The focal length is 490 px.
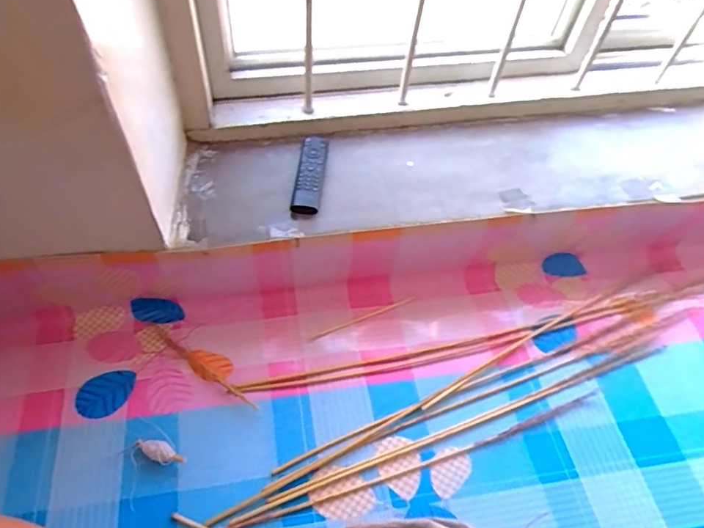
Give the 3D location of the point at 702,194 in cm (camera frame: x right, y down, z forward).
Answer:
(56.6, -11.2, 82.5)

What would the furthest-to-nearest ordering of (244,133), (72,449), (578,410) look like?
(244,133) > (578,410) > (72,449)

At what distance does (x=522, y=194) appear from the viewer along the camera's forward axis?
0.800m

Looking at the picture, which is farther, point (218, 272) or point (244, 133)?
point (244, 133)

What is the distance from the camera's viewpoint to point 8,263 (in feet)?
2.288

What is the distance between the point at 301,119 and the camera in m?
0.845

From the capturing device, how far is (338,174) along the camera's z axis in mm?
798

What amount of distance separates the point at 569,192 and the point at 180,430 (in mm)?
713

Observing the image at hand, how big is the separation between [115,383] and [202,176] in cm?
35.3

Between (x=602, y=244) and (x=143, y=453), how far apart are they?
2.699 ft

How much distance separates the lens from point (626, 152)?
87.2cm

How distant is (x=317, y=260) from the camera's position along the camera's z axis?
2.550 feet

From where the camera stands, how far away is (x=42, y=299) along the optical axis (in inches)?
30.27

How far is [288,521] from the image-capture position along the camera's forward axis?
25.56 inches

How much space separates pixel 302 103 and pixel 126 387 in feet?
1.785

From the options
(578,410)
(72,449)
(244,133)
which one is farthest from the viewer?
(244,133)

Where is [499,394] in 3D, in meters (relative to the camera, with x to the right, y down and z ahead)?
(0.225, 0.200, 0.763)

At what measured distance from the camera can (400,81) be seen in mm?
835

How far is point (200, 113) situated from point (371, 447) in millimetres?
589

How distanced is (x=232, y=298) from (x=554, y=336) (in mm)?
536

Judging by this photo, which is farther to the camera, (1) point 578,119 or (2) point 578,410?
(1) point 578,119

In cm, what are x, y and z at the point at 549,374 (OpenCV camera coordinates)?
(31.0, 17.4, 78.4)

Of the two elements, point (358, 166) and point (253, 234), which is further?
point (358, 166)
